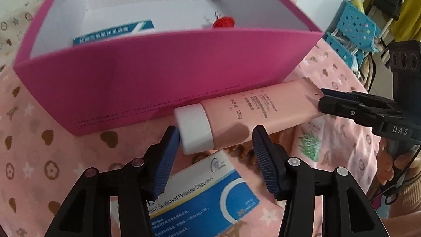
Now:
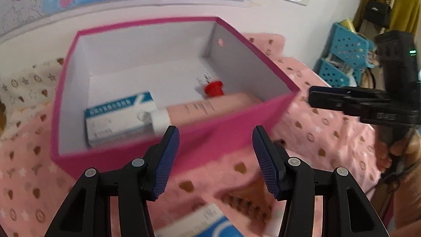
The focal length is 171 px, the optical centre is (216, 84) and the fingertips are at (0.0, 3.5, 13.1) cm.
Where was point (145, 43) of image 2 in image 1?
out of view
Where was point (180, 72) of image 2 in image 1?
[186, 9]
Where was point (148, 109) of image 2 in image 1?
[148, 33]
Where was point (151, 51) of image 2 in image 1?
out of view
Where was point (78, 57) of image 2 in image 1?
out of view
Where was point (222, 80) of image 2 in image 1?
[233, 17]
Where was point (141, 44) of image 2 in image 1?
out of view
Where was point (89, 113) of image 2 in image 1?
[78, 41]
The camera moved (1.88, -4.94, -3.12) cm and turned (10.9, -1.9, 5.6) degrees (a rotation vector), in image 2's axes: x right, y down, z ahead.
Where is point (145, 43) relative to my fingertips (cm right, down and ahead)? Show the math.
Same point in image 1: out of view, so can't triangulate
Estimated depth ~ 30.7 cm
Right of the camera ~ -13.8 cm
Down from the camera ~ -7.8 cm
Offset = (right, down, depth) - fingertips = (-13.8, -7.8, 30.7) - (0.0, 3.5, 13.1) = (-13.8, -11.3, 17.6) cm
Between the fingers? no
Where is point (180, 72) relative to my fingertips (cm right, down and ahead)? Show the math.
Same point in image 1: (186, 9)
Lens distortion: too large to triangulate
Estimated depth ~ 34.5 cm
Right of the camera = (x - centre x) * depth / focal length = (180 - 216) * 34.5 / 171 = -7.3 cm
Down from the camera = (y - centre y) * depth / focal length = (72 - 84) * 34.5 / 171 = -2.4 cm
Offset = (right, down, depth) - fingertips = (-7.3, -2.4, 34.5) - (0.0, 3.5, 13.1) = (-7.3, -5.9, 21.4) cm
Between the fingers? no
